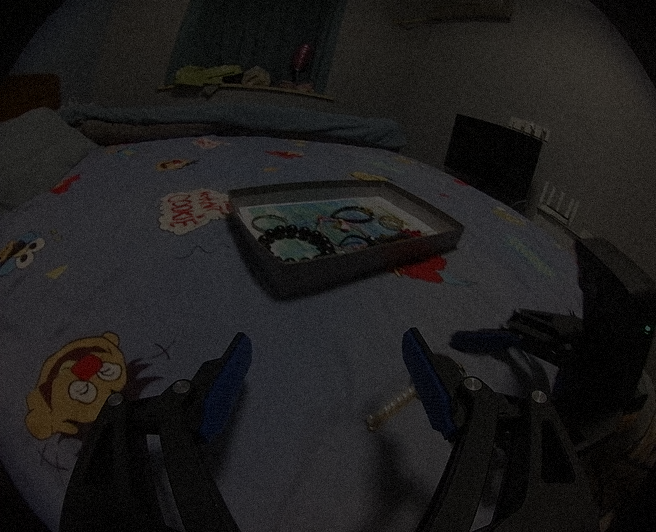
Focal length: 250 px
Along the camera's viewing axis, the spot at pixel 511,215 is 0.66 m out.
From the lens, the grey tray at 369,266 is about 0.25 m away.
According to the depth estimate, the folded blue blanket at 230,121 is 0.89 m from the camera.
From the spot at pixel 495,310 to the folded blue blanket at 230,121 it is 1.13 m.
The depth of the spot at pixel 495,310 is 0.23 m.
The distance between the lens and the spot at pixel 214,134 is 0.89 m.
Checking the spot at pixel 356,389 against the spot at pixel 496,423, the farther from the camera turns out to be the spot at pixel 356,389.
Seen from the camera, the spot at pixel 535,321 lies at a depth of 0.16 m.
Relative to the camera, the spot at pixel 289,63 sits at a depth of 2.07 m.
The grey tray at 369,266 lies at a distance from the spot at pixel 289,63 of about 2.97 m.
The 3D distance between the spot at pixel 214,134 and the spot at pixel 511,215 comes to 1.18 m.
